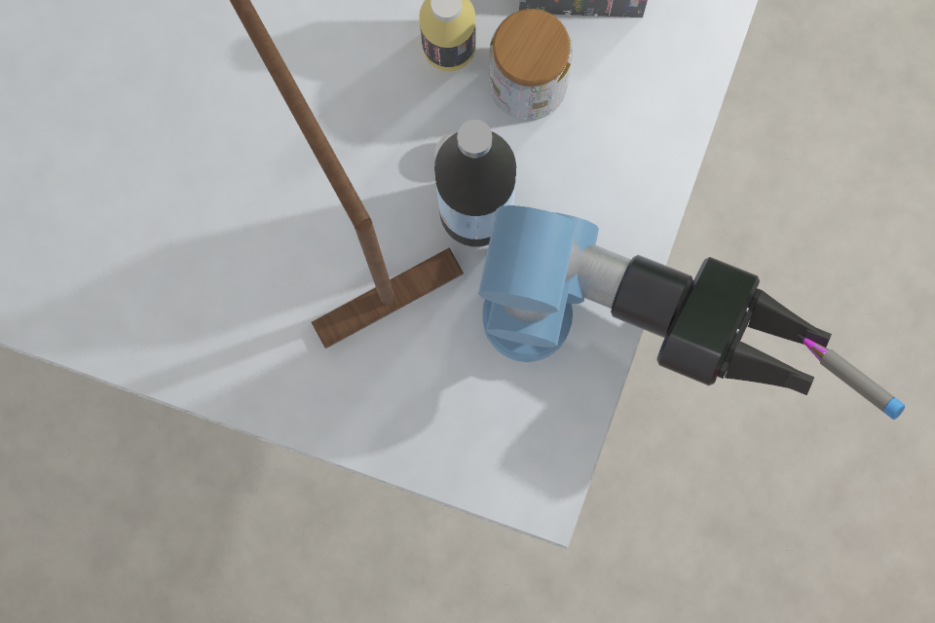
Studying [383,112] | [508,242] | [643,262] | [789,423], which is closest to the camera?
[508,242]

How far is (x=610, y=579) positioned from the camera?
96.17 inches

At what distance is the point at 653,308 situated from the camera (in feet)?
5.57

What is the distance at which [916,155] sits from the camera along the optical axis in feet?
8.31

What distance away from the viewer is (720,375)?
5.469 feet

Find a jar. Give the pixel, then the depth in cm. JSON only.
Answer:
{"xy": [530, 64], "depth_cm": 171.3}

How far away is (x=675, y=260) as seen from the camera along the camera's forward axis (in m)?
2.51

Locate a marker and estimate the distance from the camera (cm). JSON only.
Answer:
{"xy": [855, 379], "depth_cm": 168.2}

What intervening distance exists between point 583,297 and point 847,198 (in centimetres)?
90.9

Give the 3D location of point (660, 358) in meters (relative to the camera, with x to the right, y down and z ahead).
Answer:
(0.182, 0.044, 1.670)

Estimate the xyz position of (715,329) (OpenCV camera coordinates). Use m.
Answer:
(0.235, 0.017, 1.680)

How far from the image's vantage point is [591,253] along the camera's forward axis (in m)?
1.72

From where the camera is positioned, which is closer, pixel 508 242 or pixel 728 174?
pixel 508 242

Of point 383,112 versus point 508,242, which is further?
point 383,112

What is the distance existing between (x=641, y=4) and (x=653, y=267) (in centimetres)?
29.1

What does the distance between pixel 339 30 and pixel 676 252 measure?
813 millimetres

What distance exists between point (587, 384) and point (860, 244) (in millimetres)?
855

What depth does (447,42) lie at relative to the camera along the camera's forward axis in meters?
1.75

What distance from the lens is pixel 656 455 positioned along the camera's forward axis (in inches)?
97.20
